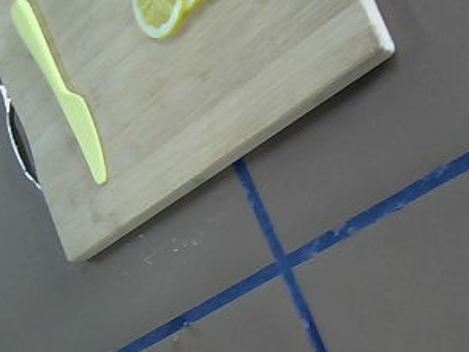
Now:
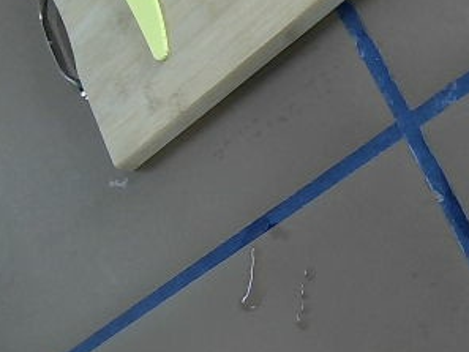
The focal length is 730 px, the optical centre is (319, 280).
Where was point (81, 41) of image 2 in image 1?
[40, 154]
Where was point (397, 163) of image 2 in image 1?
[276, 293]
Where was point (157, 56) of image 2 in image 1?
[98, 180]
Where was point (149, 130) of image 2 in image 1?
[93, 238]
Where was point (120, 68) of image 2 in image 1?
[71, 183]
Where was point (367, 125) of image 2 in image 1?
[255, 259]
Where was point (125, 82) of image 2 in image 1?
[74, 196]
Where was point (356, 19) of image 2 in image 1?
[247, 175]
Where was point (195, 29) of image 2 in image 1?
[126, 164]
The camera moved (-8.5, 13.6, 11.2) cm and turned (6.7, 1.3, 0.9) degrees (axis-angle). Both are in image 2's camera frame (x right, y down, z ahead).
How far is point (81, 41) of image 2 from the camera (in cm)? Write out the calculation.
Match in image 1: (40, 154)
Lens distortion: small
Corrected for the turn = (40, 154) rotated by (-6.7, -1.3, -0.9) degrees = (23, 244)
Disparity in y = 244 − 41 = 203 px
Pixels from centre = 244 − 280 = -36 px
Depth = (focal length × move down − pixels from centre × move ahead) ÷ disparity = (730 × 13.6 − (-36) × 11.2) ÷ 203 = (9928 − (-403.2)) ÷ 203 = 10331.2 ÷ 203 = 50.9 cm
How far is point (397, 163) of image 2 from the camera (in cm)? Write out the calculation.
Match in image 1: (276, 293)
Lens distortion: small
Corrected for the turn = (276, 293) rotated by (-6.7, -1.3, -0.9) degrees = (260, 380)
Disparity in y = 380 − 163 = 217 px
Pixels from centre = 380 − 280 = 100 px
Depth = (focal length × move down − pixels from centre × move ahead) ÷ disparity = (730 × 13.6 − 100 × 11.2) ÷ 217 = (9928 − 1120) ÷ 217 = 8808 ÷ 217 = 40.6 cm
